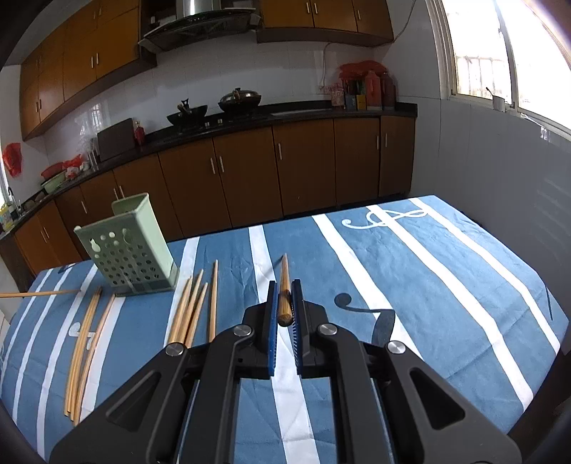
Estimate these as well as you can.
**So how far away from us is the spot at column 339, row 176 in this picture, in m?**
1.52m

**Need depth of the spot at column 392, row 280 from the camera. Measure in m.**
0.28m

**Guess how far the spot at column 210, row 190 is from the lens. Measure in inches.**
54in

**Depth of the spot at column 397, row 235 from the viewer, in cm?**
37cm

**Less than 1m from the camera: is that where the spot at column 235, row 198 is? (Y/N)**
N

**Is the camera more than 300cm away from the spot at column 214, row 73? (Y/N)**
N

